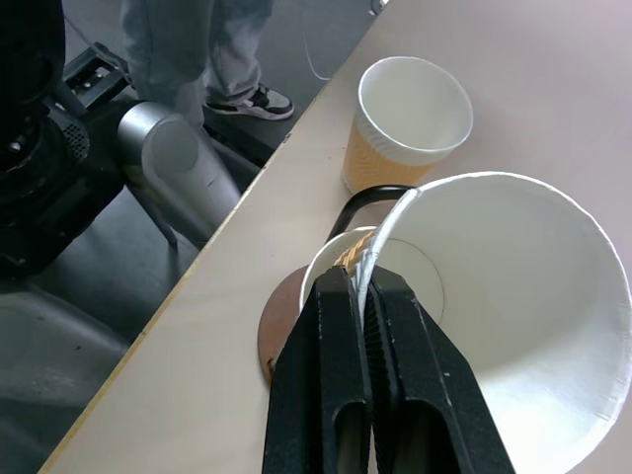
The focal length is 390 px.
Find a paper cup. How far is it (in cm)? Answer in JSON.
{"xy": [413, 113], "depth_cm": 26.1}
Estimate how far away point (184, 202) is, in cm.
42.1
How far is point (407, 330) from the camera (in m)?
0.068
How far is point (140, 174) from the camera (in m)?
0.381
